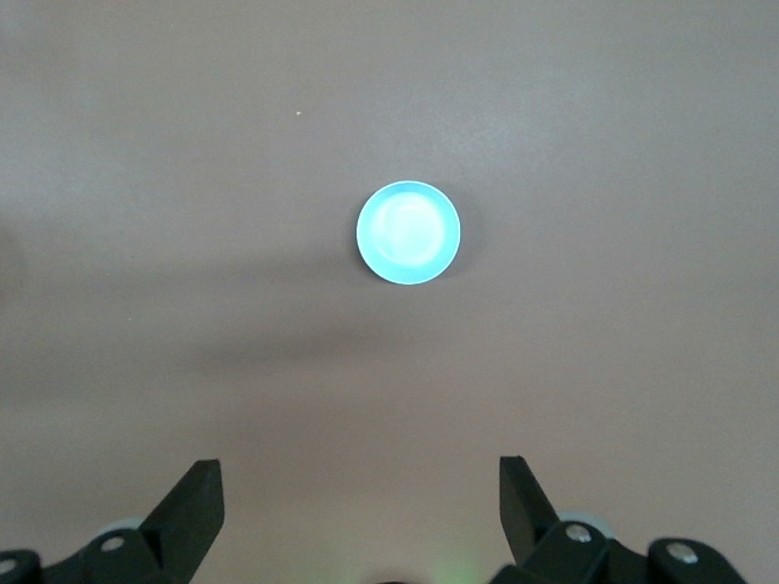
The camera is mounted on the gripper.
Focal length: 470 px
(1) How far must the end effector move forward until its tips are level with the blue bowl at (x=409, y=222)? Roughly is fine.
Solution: 42 centimetres.
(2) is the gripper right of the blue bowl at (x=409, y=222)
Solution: No.
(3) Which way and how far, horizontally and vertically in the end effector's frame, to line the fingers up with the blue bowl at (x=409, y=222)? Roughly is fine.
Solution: Right: 4 centimetres, up: 10 centimetres.
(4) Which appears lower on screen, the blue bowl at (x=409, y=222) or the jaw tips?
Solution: The jaw tips.
